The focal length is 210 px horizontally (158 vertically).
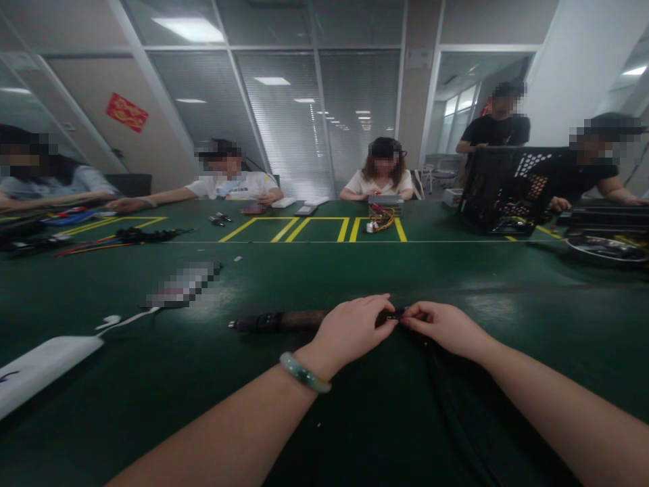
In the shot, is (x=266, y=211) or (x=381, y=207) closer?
(x=381, y=207)

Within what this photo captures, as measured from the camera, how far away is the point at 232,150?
4.691ft

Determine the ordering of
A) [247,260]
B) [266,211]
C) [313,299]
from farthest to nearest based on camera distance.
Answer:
[266,211], [247,260], [313,299]

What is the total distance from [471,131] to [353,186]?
1233mm

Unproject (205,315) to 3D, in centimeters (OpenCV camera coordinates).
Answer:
(-21.5, 17.9, 45.5)

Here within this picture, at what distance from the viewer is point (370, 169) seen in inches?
46.61

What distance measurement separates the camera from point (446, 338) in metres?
0.266

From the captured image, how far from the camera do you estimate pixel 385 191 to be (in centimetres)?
129.8

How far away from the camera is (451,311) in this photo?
0.921ft

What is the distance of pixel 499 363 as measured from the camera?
0.703ft

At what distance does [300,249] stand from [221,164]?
3.740 ft

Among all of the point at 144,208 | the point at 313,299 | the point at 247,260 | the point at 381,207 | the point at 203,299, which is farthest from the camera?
the point at 144,208

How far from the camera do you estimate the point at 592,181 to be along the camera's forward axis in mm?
921

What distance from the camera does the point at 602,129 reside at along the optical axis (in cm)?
65.1

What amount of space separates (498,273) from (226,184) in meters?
1.528

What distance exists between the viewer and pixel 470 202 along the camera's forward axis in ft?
2.382

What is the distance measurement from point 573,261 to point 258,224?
1.049 meters

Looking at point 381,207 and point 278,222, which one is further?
point 278,222

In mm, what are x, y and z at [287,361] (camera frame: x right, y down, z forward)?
(-39, 182, 261)

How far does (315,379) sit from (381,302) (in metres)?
0.147

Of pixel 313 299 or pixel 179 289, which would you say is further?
pixel 179 289

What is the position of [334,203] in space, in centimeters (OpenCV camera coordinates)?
(7.0, -31.8, 125.4)

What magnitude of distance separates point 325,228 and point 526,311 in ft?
2.194
